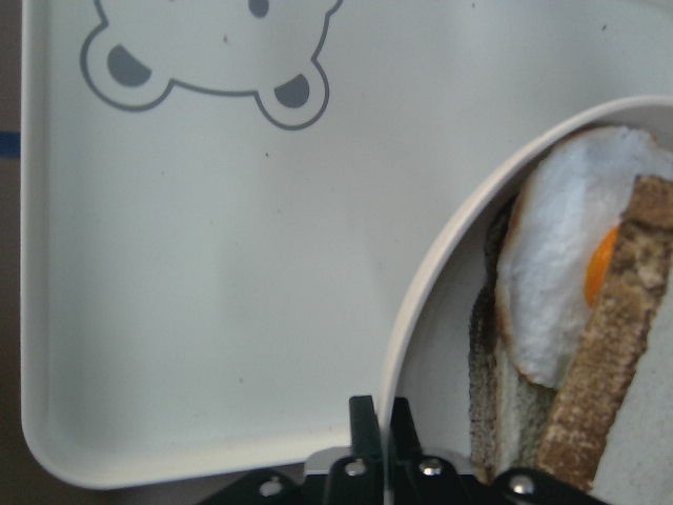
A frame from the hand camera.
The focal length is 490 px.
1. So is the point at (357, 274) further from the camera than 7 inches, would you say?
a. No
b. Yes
b
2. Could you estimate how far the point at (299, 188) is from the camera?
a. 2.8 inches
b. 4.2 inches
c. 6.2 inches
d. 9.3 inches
d
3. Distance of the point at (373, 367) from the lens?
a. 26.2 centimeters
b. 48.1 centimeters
a
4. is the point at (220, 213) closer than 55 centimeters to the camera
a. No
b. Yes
b
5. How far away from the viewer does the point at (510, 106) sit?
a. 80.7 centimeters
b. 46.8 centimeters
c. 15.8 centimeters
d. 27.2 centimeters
d
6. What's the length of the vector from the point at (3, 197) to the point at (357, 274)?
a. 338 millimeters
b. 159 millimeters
b
